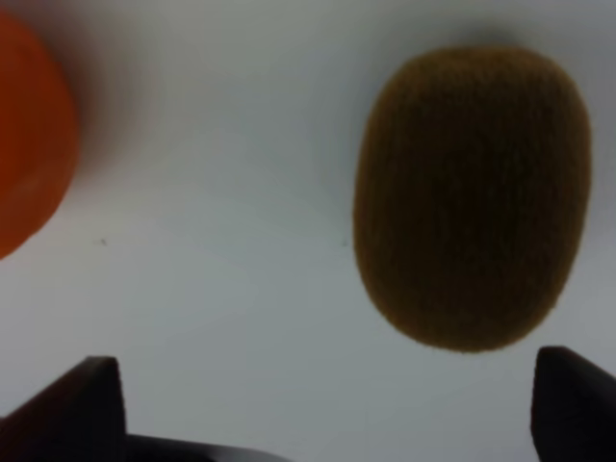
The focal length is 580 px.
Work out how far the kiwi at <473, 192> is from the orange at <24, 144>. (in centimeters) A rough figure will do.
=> My estimate is 10 centimeters.
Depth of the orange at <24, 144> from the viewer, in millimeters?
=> It's 137 millimeters away.
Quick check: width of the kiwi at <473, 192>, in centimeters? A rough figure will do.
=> Something like 6 centimeters.
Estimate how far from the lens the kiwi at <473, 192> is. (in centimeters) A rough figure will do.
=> Somewhere near 13 centimeters.
